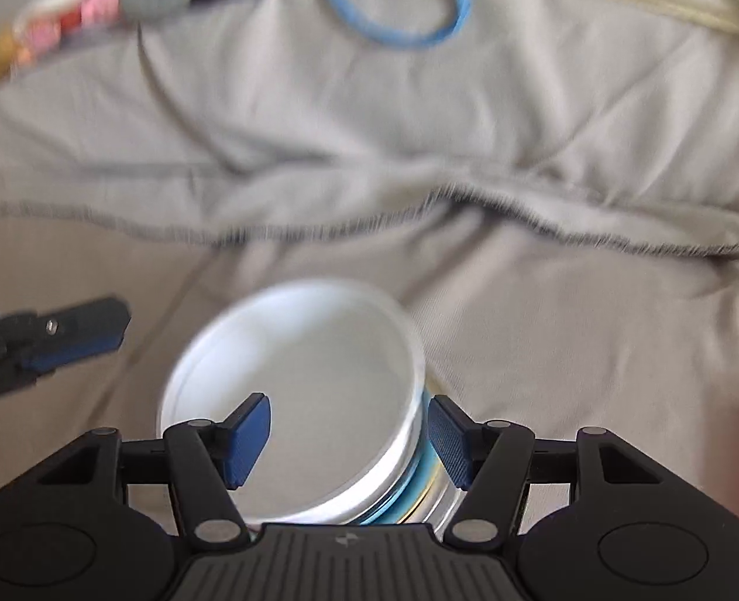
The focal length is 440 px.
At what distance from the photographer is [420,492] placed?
0.688ft

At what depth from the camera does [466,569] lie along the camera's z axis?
0.160ft

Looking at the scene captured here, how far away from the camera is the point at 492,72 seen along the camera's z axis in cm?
42.0

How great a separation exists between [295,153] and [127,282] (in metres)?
0.275

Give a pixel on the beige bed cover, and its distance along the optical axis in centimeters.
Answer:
(576, 327), 35.4 centimeters

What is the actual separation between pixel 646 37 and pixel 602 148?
14.7 centimetres

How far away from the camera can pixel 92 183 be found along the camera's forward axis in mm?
682

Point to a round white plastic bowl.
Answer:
(301, 391)

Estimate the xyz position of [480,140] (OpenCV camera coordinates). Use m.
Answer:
(0.132, -0.187, 0.480)

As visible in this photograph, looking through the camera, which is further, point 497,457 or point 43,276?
point 43,276

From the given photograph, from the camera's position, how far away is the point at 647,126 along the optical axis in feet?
1.294

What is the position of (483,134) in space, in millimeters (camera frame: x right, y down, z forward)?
(135, -193, 474)

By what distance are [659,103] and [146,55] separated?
68.2 centimetres

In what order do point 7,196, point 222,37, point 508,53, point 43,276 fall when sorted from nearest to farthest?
point 508,53 → point 222,37 → point 43,276 → point 7,196

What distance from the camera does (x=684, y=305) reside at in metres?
0.348

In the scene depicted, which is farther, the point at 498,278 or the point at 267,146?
the point at 267,146

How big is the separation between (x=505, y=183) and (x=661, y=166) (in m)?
0.204

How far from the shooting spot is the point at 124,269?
0.506 meters

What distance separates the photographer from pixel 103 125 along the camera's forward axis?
626 millimetres
